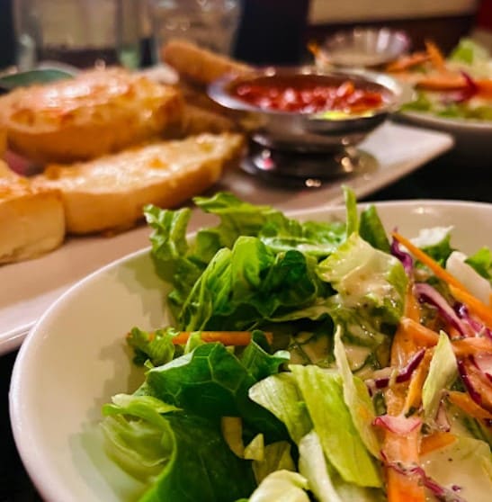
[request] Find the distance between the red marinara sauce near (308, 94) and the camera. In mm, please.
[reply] 550 millimetres
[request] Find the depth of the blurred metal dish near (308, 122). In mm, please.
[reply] 509 millimetres
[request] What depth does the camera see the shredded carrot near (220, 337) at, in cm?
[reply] 35.3 centimetres
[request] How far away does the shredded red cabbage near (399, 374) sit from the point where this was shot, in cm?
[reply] 34.1 centimetres
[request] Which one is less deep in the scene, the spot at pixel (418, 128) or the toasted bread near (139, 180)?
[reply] the toasted bread near (139, 180)
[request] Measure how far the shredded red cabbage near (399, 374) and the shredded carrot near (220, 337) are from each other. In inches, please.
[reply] 2.3 inches
